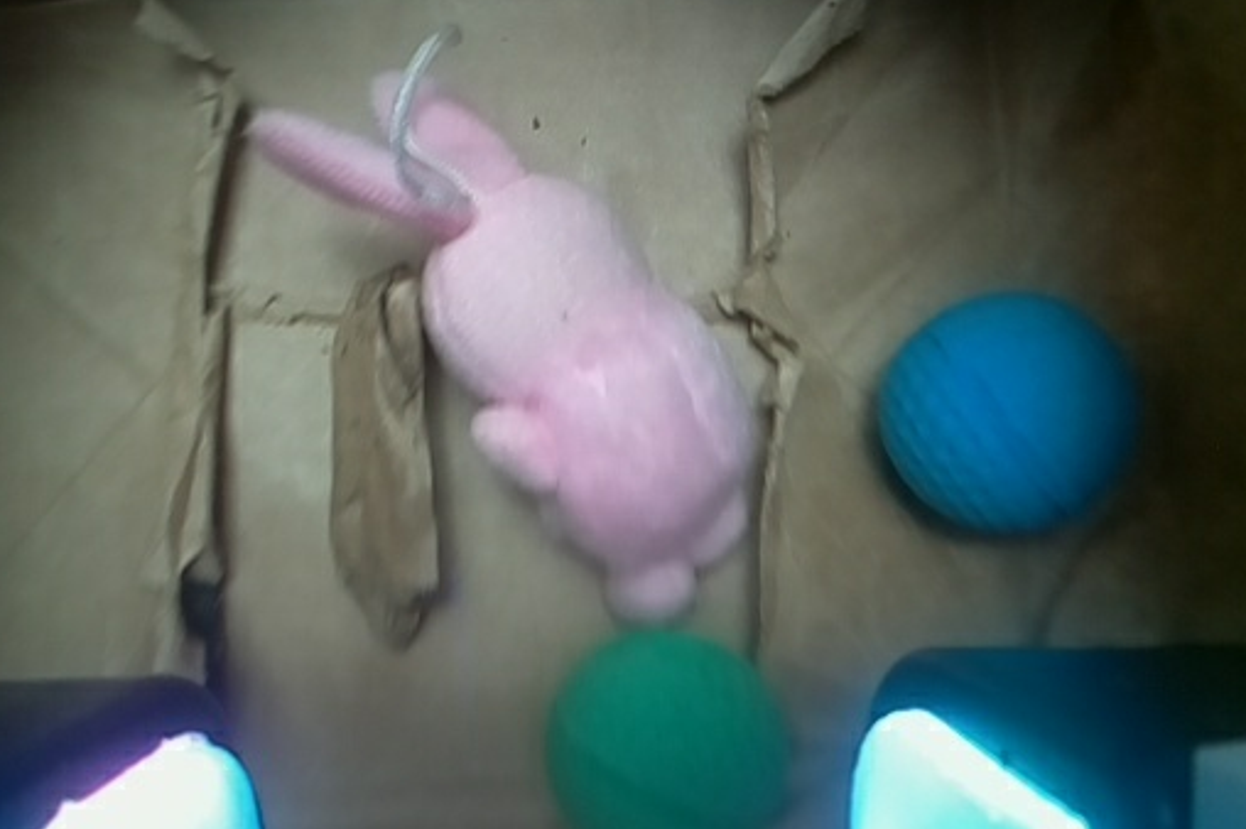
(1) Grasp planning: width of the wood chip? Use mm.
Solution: 17 millimetres
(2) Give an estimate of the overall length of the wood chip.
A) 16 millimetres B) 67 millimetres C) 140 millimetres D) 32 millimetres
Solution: B
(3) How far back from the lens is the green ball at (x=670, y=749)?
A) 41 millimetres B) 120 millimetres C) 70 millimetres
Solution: B
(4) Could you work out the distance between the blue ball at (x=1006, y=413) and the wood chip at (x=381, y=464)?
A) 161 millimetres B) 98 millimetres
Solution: B
